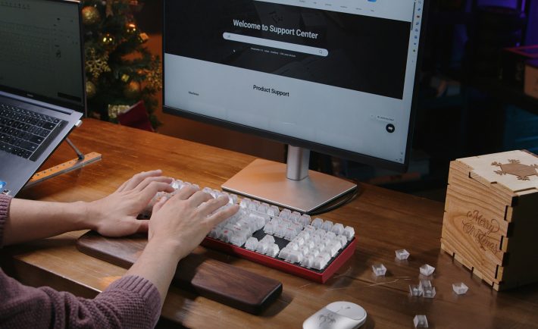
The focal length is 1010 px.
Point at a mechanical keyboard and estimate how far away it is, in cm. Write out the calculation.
Position in the image: (279, 237)
Endpoints: (154, 199), (349, 257)
Size in the image = √((349 - 154)² + (257 - 199)²) = 203 px
Physical size ≈ 35.8 cm
Depth = focal length · physical size / size in the image = 1010 · 35.8 / 203 = 178.1 cm
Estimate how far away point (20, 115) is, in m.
2.134
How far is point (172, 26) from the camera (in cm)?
208.5
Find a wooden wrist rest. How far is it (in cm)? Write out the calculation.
Position in the image: (192, 272)
Endpoints: (78, 239), (275, 298)
Size in the image = √((275 - 78)² + (298 - 239)²) = 206 px
Physical size ≈ 34.1 cm
Depth = focal length · physical size / size in the image = 1010 · 34.1 / 206 = 167.2 cm
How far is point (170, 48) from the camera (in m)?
2.104
